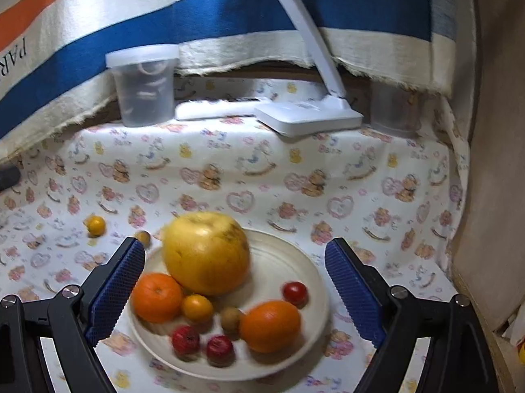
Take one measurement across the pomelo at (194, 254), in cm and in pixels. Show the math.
True size ≈ 8.4 cm
Endpoints: (162, 256), (250, 252)
Apparent size = √((250 - 162)² + (256 - 252)²) = 88 px
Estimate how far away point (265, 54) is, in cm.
34.7
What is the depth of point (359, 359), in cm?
15.4
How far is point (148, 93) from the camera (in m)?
0.300
